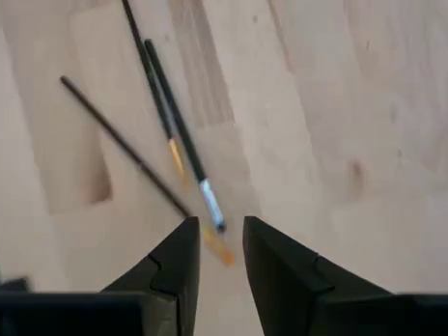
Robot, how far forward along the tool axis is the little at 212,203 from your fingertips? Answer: 0.101 metres.
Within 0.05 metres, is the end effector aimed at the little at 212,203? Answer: Yes.
